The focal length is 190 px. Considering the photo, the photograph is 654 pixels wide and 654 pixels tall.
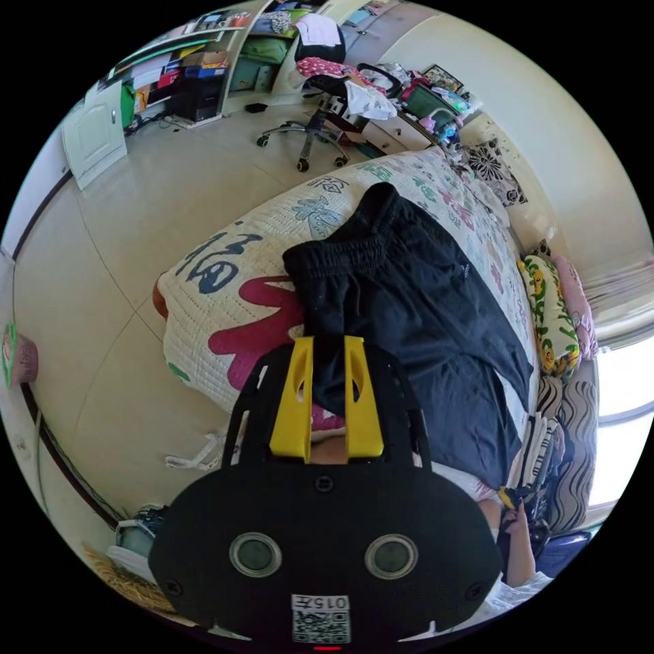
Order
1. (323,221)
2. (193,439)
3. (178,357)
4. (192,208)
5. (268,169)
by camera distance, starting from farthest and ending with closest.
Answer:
1. (268,169)
2. (192,208)
3. (193,439)
4. (323,221)
5. (178,357)

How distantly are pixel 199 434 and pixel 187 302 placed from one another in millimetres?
633

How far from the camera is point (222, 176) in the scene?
81.6 centimetres

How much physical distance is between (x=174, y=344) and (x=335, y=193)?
13.92 inches

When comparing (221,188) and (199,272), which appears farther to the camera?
(221,188)

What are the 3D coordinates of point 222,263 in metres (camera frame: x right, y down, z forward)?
(-0.127, -0.084, 0.197)

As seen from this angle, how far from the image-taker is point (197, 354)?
0.604ft

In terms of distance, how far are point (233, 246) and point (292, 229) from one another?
0.272 feet

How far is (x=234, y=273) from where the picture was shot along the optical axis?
19.6 centimetres

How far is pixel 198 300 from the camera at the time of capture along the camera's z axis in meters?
0.184

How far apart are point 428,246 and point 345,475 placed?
381 mm

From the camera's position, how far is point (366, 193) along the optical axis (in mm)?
303

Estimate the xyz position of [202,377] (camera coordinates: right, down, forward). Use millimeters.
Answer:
(-150, 52, 193)

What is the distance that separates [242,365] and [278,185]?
3.810 feet

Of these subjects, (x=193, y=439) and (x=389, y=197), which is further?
(x=193, y=439)

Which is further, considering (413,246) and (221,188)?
(221,188)

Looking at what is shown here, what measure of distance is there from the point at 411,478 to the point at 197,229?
111.1 centimetres

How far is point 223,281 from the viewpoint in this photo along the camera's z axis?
0.629 ft

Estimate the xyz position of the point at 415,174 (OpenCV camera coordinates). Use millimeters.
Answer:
(312, -573, 500)

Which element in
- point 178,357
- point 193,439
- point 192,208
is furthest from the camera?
point 192,208

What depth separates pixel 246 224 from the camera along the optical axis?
0.227 m

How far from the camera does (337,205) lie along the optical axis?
28.7 cm

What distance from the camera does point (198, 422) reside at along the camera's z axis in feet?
1.835
